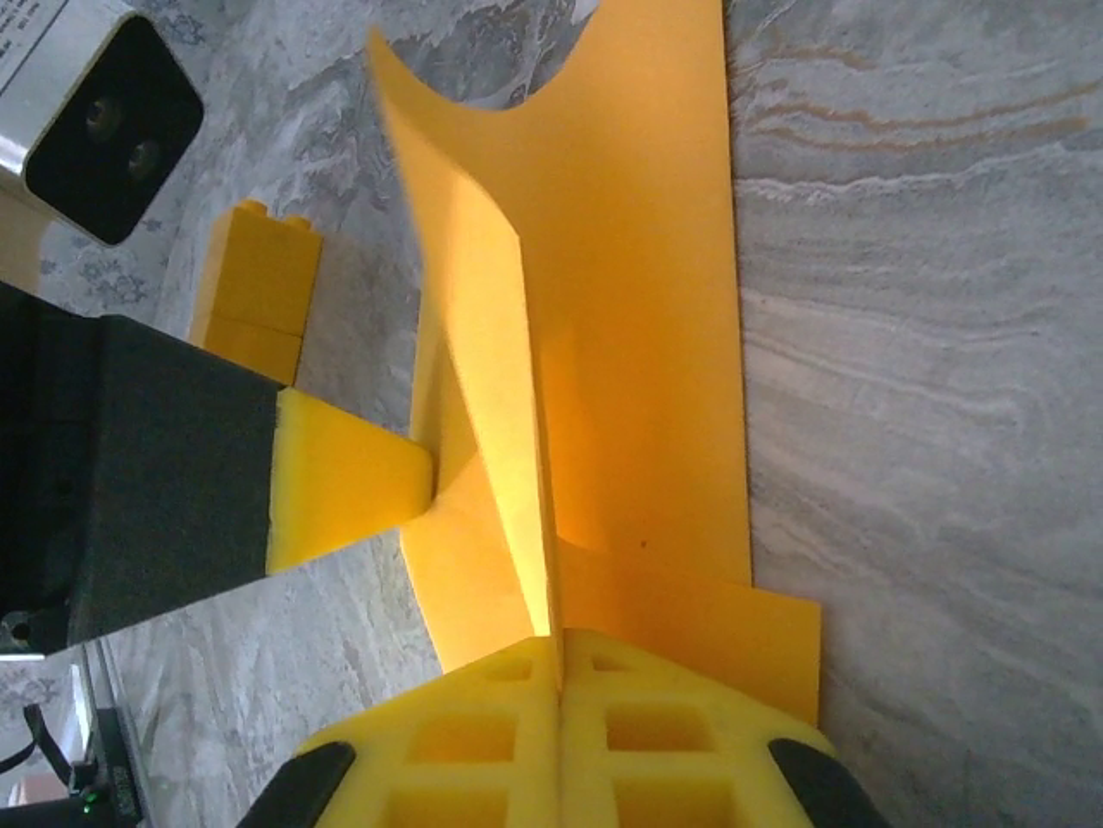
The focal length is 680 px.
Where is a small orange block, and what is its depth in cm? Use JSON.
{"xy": [259, 294], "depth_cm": 23.4}
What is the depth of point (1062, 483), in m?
0.064
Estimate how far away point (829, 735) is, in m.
0.076
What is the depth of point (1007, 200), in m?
0.072
